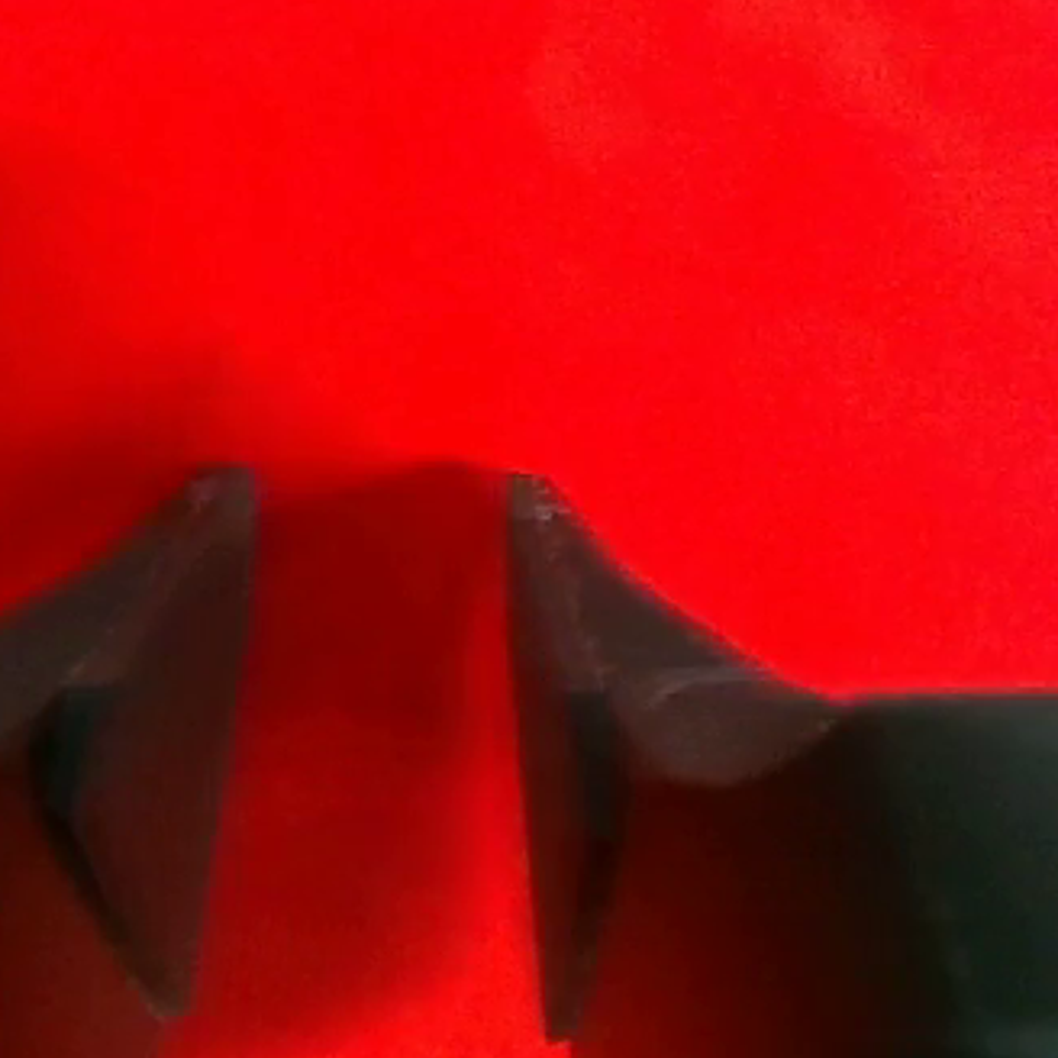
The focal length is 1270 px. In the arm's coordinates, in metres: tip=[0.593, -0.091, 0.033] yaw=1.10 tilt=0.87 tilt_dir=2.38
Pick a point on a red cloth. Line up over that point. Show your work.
Red cloth: pixel (1, 79)
Where the gripper would land: (372, 499)
Offset right in the image ~ -0.041 m
Offset up in the image ~ 0.048 m
Image right, in the arm's axes = (cos(yaw), sin(yaw)) = (cos(1.10), sin(1.10)) = (0.454, 0.891)
Image up, in the arm's axes = (-sin(yaw), cos(yaw)) = (-0.891, 0.454)
Move = offset right * image right + offset up * image up = -0.041 * (0.454, 0.891) + 0.048 * (-0.891, 0.454) = (-0.061, -0.015) m
New position = tip + move = (0.593, -0.091) + (-0.061, -0.015) = (0.532, -0.106) m
Distance to move = sqrt((-0.061)**2 + (-0.015)**2) = 0.063 m
Lined up to begin with (within 0.02 m)? 0.063 >= 0.02, so no
